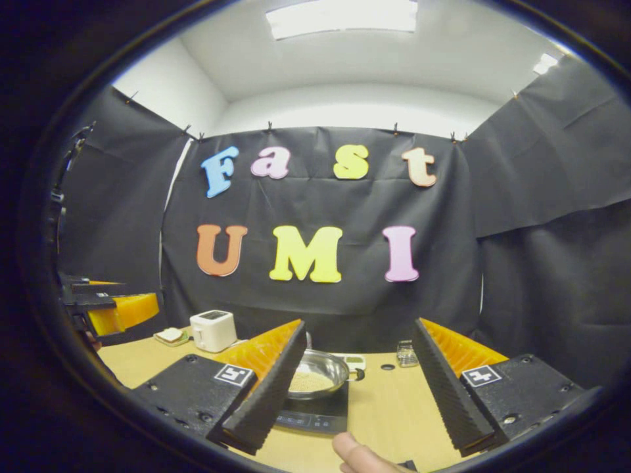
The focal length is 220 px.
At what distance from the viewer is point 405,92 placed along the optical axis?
146.1 centimetres

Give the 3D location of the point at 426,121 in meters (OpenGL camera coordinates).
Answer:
(0.833, 1.072, -1.290)

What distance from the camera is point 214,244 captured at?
43.75 inches

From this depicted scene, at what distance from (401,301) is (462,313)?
343 millimetres

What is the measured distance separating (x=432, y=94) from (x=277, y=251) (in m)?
2.125

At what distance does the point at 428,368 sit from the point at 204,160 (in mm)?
1634

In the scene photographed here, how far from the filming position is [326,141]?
1231 mm

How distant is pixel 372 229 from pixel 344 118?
1024 mm

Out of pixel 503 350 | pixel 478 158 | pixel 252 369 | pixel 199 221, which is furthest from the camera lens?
pixel 199 221

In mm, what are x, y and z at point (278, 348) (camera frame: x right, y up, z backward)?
(-27, -77, -113)

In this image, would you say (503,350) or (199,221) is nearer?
(503,350)

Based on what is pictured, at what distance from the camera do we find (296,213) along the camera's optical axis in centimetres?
114.2

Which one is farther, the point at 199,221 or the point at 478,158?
the point at 199,221

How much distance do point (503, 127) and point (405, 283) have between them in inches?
42.26

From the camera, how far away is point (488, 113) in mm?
1175

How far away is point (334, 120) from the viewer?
1321 millimetres

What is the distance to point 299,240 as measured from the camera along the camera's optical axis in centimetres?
110.5

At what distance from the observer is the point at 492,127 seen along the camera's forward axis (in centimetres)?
67.5

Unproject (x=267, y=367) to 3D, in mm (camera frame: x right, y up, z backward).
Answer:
(-29, -77, -90)

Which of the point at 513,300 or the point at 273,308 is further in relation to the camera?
the point at 273,308

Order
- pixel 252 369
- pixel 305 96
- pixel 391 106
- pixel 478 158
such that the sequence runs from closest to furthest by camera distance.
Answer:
pixel 252 369 < pixel 478 158 < pixel 391 106 < pixel 305 96

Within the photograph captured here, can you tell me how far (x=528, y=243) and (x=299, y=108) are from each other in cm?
198.3

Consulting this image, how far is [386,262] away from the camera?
98.5 centimetres
